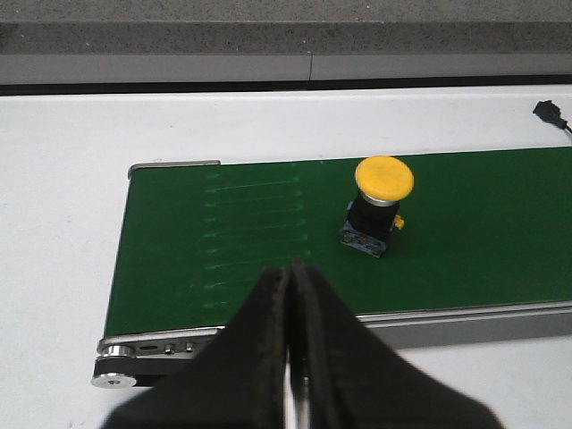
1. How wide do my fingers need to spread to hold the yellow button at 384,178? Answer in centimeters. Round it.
roughly 4 centimeters
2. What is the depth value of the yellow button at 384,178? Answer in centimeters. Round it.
roughly 29 centimeters
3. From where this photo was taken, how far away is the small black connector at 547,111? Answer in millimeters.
roughly 535 millimeters
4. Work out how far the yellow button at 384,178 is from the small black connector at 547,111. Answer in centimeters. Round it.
roughly 36 centimeters
